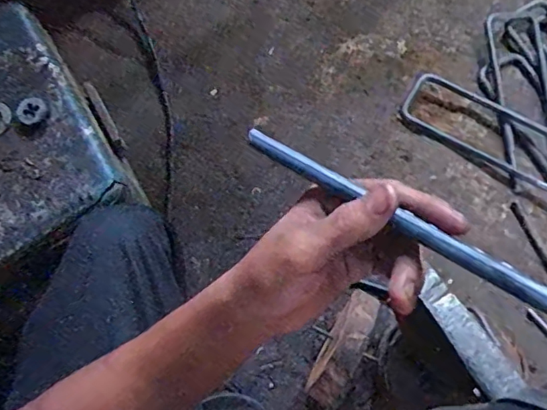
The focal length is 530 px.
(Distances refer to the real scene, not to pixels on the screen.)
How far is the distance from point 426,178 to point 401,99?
0.17 meters

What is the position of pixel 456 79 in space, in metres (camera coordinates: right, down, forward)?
(0.374, -0.258, 1.100)

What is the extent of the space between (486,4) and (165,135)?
28.59 inches

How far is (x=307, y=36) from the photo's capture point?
3.672ft

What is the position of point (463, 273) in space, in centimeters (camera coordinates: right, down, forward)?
(34.5, 12.5, 98.1)

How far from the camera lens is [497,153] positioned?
104.5 cm

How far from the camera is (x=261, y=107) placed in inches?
42.44

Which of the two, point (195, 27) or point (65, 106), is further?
point (195, 27)

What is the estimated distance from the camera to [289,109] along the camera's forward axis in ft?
3.54

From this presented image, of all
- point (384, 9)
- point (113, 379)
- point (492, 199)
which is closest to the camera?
point (113, 379)

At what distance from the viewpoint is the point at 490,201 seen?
1031 millimetres

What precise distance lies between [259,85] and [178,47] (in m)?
0.18

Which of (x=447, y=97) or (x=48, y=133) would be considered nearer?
(x=48, y=133)

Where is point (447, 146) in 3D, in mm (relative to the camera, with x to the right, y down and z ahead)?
(344, -115, 1063)

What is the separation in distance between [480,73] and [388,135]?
0.23 meters

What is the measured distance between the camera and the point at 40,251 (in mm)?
622

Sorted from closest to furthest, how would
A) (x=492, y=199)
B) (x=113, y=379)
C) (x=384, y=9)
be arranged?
(x=113, y=379), (x=492, y=199), (x=384, y=9)

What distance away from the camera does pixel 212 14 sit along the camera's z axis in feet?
3.60

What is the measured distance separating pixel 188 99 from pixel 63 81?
41.9 centimetres

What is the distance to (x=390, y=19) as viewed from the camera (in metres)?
1.14

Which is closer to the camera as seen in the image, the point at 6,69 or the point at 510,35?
the point at 6,69

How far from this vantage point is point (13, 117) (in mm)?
649

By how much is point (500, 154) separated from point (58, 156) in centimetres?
81.4
